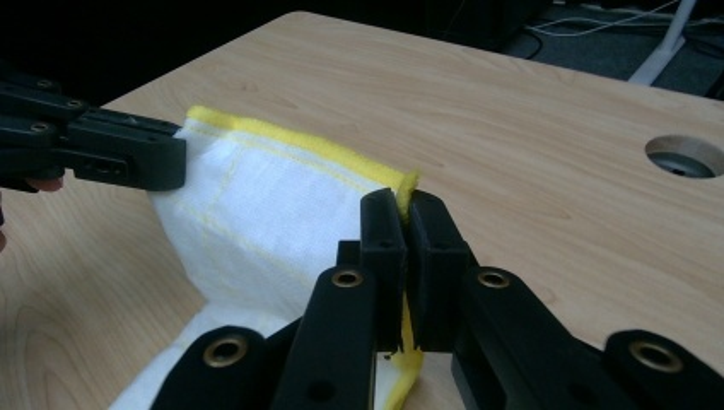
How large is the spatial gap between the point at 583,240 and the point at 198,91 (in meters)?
0.43

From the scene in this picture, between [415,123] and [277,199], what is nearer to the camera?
[277,199]

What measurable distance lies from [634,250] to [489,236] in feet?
0.28

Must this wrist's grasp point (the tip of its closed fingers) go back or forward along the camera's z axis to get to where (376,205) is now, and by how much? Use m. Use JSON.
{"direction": "back", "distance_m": 0.019}

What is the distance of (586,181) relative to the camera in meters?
0.26

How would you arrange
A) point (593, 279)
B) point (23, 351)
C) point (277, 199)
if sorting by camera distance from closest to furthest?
point (277, 199), point (593, 279), point (23, 351)

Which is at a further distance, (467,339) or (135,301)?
(135,301)

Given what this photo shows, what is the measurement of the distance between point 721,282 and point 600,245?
0.06 m

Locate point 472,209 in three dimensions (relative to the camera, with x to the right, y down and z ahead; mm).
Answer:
(79, 2, 262)

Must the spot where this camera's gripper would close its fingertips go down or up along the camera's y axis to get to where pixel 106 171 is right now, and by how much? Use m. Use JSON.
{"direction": "up", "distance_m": 0.022}

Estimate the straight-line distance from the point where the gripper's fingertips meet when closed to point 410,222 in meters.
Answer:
0.02

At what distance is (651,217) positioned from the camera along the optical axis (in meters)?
0.24

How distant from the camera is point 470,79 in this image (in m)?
0.38

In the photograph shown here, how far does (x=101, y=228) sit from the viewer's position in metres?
0.30

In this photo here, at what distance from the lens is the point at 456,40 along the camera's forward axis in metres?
1.61

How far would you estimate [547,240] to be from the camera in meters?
0.24

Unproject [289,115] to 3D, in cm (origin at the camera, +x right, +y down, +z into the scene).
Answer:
(-7.3, -9.3, 38.0)

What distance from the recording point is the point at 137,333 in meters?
0.23

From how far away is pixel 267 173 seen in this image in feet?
0.43

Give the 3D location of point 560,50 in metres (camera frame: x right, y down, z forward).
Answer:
(0.854, -0.663, 1.567)

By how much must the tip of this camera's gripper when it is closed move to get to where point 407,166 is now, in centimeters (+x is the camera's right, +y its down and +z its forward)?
(2.9, -4.0, 19.0)

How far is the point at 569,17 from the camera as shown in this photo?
1.74 metres

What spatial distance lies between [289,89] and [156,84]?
0.20 meters

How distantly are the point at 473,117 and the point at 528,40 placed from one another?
5.363 ft

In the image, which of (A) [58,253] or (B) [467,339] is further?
(A) [58,253]

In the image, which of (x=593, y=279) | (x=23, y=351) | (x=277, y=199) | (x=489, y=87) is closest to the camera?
(x=277, y=199)

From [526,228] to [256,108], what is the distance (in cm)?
29.5
